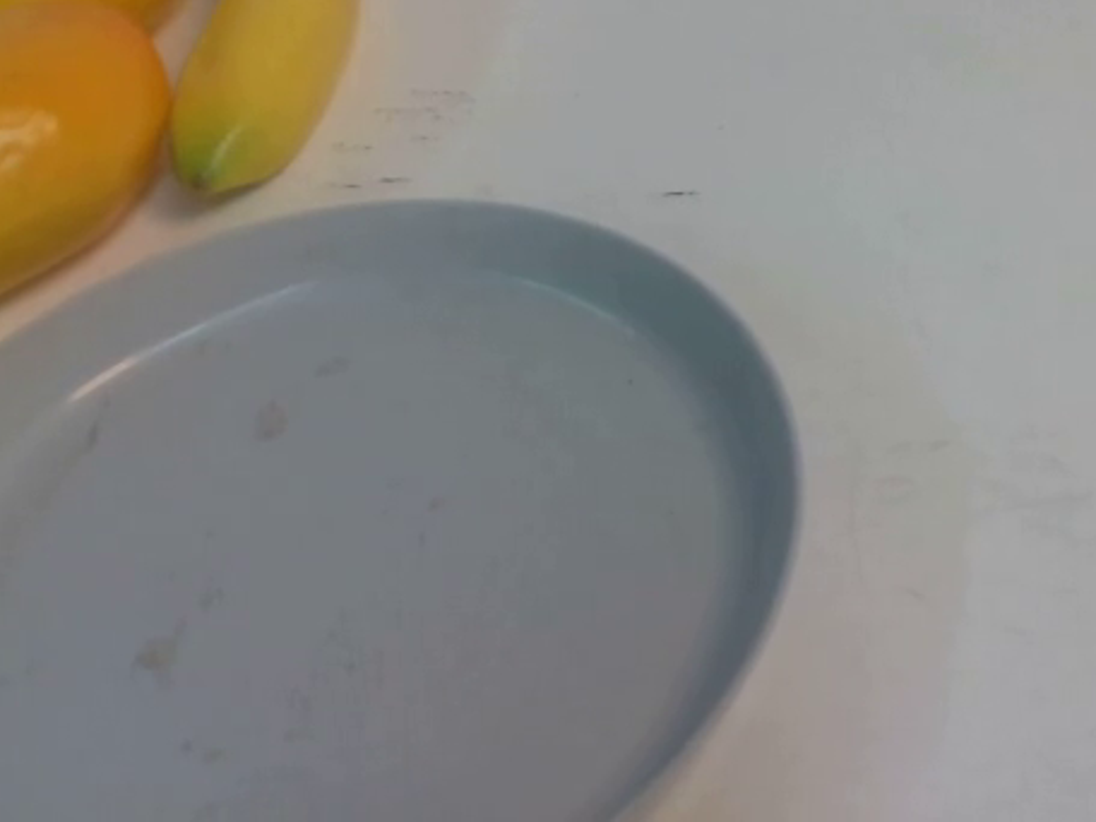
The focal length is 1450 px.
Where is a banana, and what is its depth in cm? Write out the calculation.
Location: (260, 75)
Endpoints: (213, 21), (354, 29)
Size in the image = √((354 − 213)² + (29 − 21)²) = 141 px
Physical size ≈ 3.7 cm
Distance from the camera = focal length × physical size / size in the image = 1450 × 3.7 / 141 = 38.0 cm
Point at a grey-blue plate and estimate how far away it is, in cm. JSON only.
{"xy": [390, 510], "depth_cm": 28.2}
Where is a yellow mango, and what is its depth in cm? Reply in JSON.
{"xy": [73, 82], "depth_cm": 33.8}
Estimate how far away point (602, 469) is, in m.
0.286
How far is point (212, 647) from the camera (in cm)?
26.2
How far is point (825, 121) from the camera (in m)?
0.369
